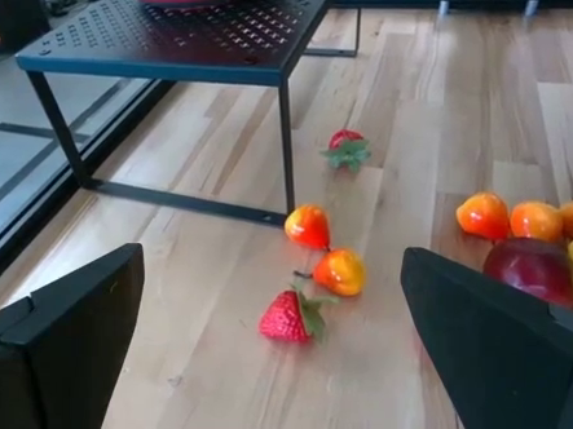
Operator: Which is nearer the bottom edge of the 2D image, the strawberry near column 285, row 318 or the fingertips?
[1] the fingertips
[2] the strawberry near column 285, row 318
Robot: [2] the strawberry near column 285, row 318
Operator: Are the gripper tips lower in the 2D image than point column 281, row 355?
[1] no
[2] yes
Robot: [1] no
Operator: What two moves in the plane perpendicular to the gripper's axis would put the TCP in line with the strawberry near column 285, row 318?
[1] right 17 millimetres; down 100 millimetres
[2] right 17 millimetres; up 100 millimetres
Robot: [1] right 17 millimetres; down 100 millimetres
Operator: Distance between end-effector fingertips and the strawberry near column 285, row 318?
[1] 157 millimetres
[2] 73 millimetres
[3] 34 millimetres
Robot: [1] 157 millimetres
